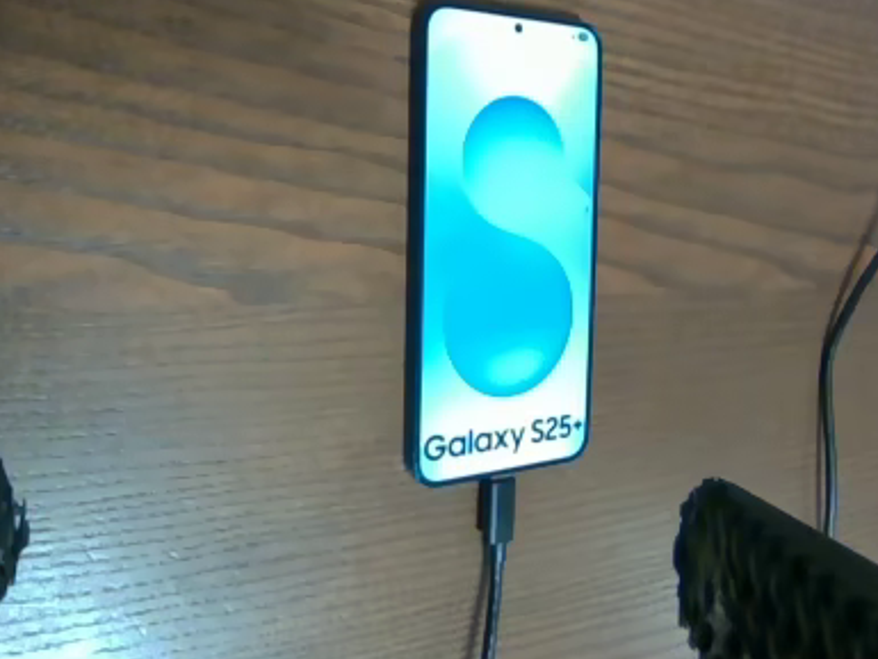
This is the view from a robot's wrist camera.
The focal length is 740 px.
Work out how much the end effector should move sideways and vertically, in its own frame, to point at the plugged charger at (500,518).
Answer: Right by 2.2 in and down by 4.9 in.
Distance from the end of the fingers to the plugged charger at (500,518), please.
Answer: Approximately 7.2 in.
